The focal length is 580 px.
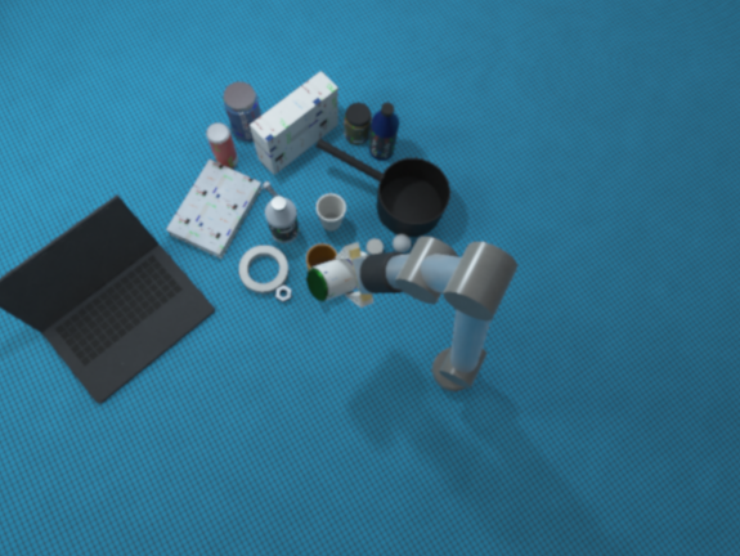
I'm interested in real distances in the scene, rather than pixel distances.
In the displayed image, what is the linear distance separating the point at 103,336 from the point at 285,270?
425mm

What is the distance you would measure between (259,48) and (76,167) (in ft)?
1.830

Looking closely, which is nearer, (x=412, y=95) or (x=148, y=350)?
(x=148, y=350)

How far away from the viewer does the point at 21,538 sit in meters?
1.192

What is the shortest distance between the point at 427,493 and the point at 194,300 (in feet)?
2.209

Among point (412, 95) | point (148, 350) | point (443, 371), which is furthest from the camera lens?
point (412, 95)

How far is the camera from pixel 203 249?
4.548 feet

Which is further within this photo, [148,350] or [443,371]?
[148,350]

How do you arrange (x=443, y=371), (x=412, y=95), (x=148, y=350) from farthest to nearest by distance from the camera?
(x=412, y=95)
(x=148, y=350)
(x=443, y=371)

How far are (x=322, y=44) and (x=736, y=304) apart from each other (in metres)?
1.249

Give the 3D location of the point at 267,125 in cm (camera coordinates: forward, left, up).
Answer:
(131.2, 23.1, 34.2)

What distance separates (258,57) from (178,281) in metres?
0.641

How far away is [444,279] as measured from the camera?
0.819 metres

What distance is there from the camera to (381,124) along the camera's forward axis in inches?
52.78

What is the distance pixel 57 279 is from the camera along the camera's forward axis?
1232mm

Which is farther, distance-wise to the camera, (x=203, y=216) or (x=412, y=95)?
(x=412, y=95)

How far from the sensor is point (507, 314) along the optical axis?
138.6 cm

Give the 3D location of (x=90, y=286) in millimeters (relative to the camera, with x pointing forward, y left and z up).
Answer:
(1309, 623, -19)

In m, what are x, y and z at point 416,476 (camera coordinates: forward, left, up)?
(1.269, -0.101, -0.432)

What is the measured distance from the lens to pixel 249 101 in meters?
1.341

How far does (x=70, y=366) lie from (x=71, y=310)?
0.409 feet

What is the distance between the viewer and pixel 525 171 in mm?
1498

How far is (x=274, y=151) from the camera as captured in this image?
4.457 ft
